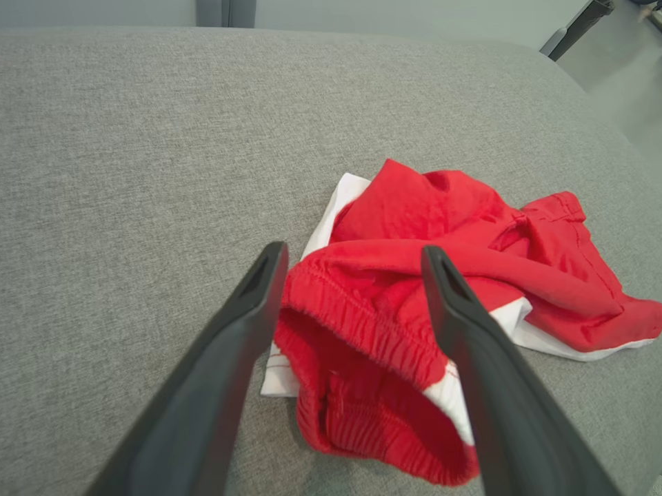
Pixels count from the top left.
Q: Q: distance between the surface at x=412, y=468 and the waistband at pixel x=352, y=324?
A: 2.3 in
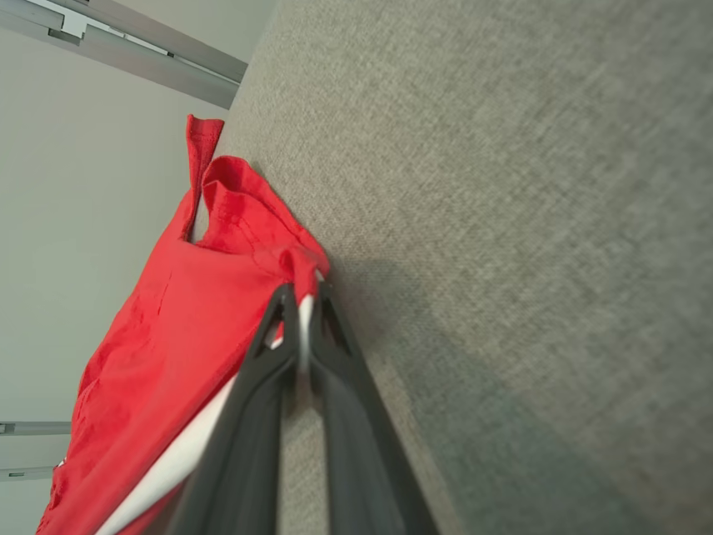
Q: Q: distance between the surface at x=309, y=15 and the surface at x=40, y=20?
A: 18.6 in
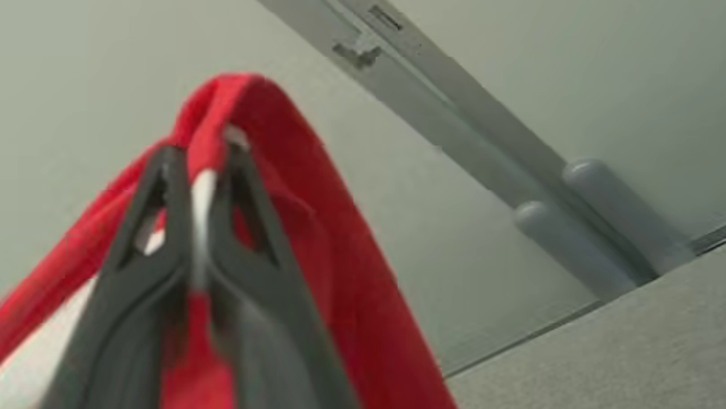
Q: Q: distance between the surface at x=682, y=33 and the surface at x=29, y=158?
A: 25.3 in
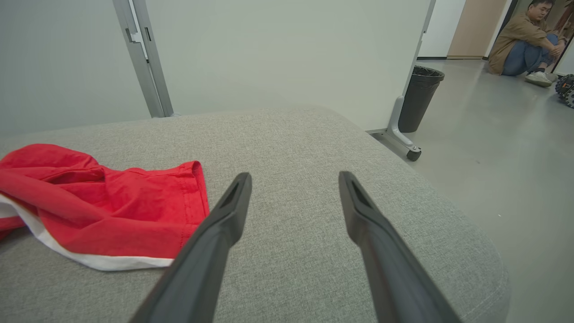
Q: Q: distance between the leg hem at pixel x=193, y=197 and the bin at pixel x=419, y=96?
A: 46.9 in
